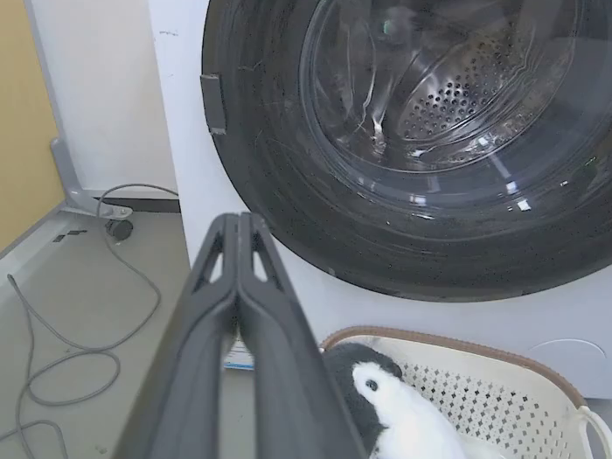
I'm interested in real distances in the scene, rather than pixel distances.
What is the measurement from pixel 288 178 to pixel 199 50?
0.166 metres

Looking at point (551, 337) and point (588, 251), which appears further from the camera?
point (551, 337)

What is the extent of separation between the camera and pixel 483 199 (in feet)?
1.682

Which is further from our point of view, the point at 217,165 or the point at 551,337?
the point at 551,337

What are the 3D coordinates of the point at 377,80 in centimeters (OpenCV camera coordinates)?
(7.8, -16.4, 47.5)

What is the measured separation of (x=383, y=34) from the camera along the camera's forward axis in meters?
0.444

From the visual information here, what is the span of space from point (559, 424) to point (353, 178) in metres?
0.368

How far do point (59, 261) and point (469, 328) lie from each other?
36.49 inches

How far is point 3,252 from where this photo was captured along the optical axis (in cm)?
90.9

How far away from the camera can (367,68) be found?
46.6 centimetres

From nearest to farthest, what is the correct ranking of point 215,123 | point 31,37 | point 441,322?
point 215,123 → point 441,322 → point 31,37

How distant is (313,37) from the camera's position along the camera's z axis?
1.398 ft

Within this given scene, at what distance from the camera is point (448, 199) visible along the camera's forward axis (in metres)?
0.524

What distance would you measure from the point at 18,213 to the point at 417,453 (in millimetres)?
961

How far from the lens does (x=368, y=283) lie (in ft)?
1.742

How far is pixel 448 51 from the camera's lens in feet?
1.495

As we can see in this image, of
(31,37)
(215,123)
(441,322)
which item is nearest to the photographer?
(215,123)

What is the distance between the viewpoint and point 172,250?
1.044m

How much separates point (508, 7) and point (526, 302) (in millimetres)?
350

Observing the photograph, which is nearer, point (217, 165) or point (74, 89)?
point (217, 165)

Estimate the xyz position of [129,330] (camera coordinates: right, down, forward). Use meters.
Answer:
(-0.344, 0.200, 0.816)

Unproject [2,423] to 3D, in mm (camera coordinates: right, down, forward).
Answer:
(-485, 314, 641)

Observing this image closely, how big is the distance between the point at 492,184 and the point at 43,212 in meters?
1.023
